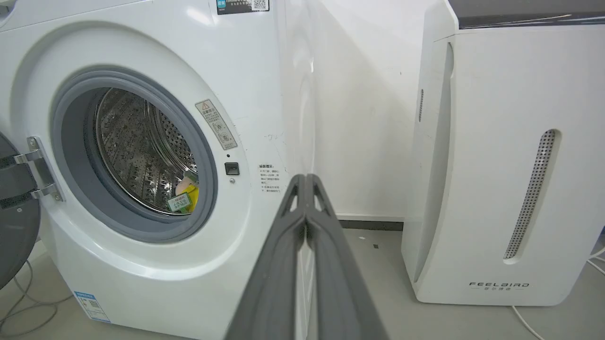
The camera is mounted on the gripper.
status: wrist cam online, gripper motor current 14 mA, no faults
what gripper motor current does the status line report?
14 mA

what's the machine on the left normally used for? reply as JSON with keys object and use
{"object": "washing machine", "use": "washing clothes and other laundry"}

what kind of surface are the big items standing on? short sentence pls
They are standing on a plain gray floor.

Length of the straight line joining the surface at [87, 105] and the point near [184, 196]? Give it in inches.
about 10.7 inches

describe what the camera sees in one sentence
A gray gripper points toward a white front-loading washing machine with its door open and a yellow item in the drum, with a white FEELBIRD appliance standing to the right.

Depth to the point near [184, 196], please. Give it in inches.
about 23.0 inches

